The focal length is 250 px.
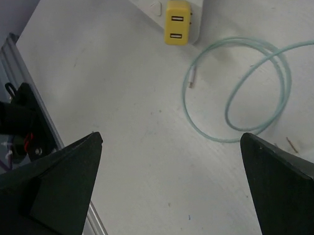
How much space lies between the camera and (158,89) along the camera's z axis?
34.9 centimetres

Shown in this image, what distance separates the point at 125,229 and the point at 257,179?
27.7 centimetres

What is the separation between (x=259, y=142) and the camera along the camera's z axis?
11.9 cm

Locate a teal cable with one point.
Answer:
(249, 87)

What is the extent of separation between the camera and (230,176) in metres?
0.27

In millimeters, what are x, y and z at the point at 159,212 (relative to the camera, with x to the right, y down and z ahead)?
(4, 122, 320)

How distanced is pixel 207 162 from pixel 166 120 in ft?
0.27

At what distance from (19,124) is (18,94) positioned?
4.29 inches

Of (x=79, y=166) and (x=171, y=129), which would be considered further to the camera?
(x=171, y=129)

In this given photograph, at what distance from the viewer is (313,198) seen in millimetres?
70

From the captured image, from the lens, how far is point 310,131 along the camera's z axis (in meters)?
0.23

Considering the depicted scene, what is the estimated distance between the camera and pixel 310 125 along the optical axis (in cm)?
23.0

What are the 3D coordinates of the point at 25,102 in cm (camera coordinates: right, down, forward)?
(-28.3, -3.3, 54.6)

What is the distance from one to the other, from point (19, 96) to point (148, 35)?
354 millimetres

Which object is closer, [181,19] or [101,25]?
[181,19]

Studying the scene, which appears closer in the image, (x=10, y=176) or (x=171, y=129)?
(x=10, y=176)

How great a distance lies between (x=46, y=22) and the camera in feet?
1.88

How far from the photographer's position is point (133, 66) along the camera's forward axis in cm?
38.5
